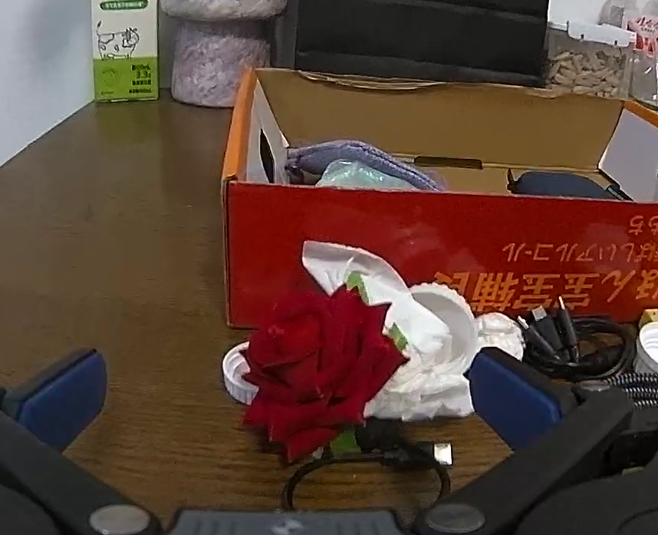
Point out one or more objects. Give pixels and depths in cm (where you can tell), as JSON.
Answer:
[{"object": "dark blue pouch", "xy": [562, 183]}, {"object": "purple cloth", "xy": [354, 155], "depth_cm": 29.1}]

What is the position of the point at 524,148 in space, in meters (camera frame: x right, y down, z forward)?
(0.169, -0.099, 0.466)

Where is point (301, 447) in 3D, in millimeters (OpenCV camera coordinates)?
(-8, 60, 184)

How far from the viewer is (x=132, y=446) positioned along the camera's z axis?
0.634 feet

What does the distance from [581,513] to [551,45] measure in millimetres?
588

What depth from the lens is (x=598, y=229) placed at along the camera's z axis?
0.795 ft

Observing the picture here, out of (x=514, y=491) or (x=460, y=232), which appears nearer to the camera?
(x=514, y=491)

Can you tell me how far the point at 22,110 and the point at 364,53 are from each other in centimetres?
48.9

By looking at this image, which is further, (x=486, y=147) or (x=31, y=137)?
(x=31, y=137)

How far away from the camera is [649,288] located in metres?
0.27

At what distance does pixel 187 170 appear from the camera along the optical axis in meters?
0.42

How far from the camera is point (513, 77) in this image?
55.6cm

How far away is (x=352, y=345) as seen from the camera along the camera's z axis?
0.615 feet

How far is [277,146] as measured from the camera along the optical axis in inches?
15.36

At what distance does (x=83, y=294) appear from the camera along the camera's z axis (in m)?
0.27

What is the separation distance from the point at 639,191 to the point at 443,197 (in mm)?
289

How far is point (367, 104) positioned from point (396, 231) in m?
0.23

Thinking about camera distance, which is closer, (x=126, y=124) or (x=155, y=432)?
(x=155, y=432)
